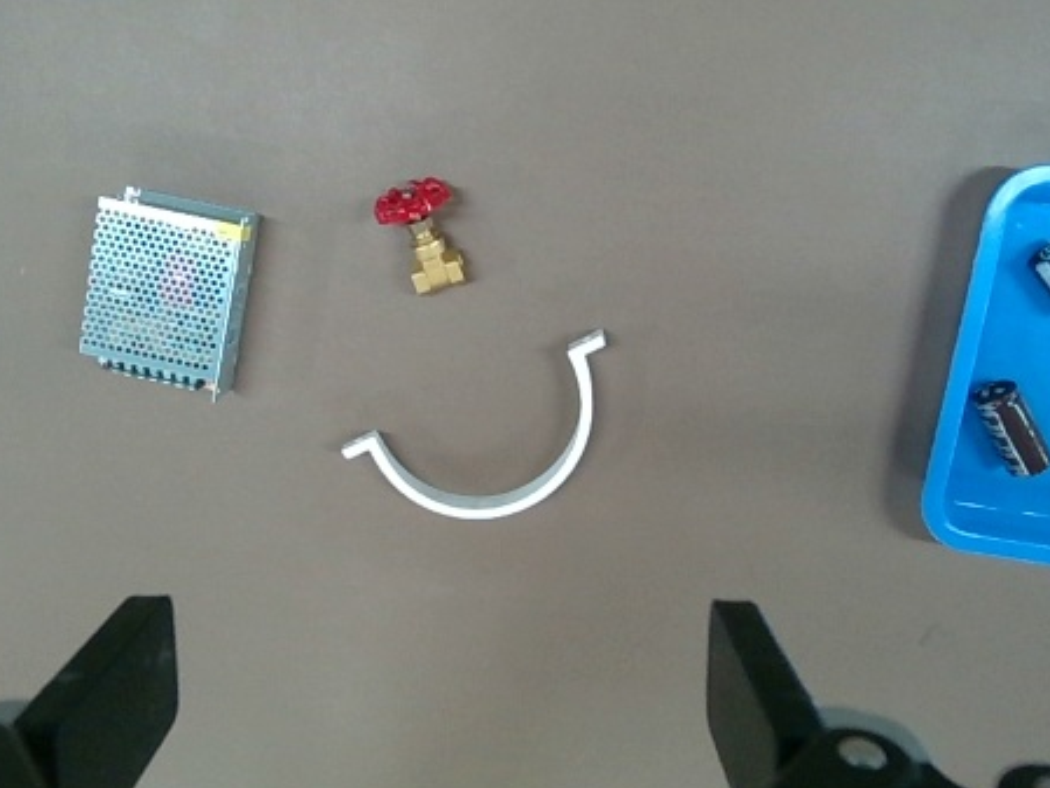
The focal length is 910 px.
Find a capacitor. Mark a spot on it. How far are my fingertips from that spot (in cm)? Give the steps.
Where the fingertips would meet: at (441, 649), depth ≈ 16.4 cm
Capacitor: at (1002, 412), depth ≈ 60.1 cm
Forward = object depth − fingertip depth = 60.1 − 16.4 = 43.7 cm
Right of the fingertips ≈ 34.6 cm
Down from the fingertips ≈ 0.8 cm
Total distance = √(forward² + right² + down²) = √(43.7² + 34.6² + 0.8²) = 55.7 cm
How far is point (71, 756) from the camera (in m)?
0.116
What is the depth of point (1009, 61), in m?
0.594
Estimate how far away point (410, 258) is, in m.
0.635
